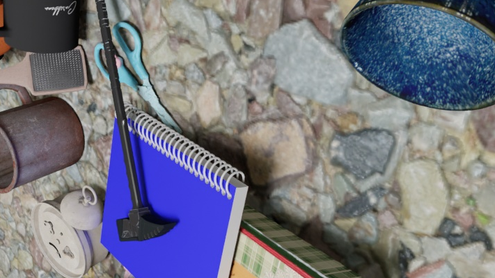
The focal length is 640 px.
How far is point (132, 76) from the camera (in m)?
0.645
